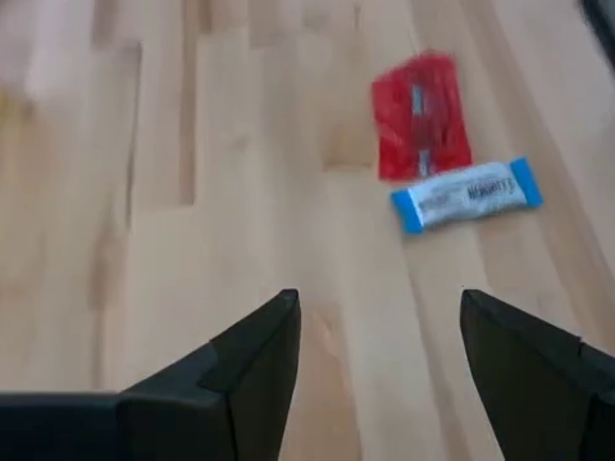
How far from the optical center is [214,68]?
0.331 meters

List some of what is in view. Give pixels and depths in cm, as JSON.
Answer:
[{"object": "bar", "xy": [467, 194], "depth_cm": 25.5}]

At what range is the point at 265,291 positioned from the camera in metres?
0.254

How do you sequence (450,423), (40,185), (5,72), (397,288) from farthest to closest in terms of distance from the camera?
(5,72), (40,185), (397,288), (450,423)

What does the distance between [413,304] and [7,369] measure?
0.777ft

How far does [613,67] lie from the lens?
299mm

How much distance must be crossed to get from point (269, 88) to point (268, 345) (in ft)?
0.899

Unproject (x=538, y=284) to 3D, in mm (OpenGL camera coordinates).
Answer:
(140, -33, -239)

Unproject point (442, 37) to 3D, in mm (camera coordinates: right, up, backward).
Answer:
(109, 155, -325)

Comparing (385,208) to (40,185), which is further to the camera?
(40,185)

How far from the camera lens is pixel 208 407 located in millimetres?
54

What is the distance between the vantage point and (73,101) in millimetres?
328

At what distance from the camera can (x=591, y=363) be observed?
6.2 centimetres

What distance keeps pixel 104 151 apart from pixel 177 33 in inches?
4.69

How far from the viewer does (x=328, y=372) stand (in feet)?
0.761

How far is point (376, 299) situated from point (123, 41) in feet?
0.954

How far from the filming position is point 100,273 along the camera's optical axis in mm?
269
